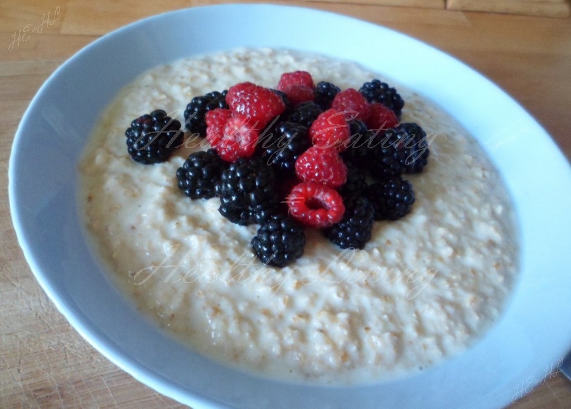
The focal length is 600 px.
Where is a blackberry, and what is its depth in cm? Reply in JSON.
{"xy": [247, 190], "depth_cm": 21.5}
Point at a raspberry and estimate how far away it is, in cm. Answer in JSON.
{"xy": [255, 102], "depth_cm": 23.3}
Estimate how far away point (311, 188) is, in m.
0.22
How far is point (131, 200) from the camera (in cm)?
23.7
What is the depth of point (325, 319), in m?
0.21
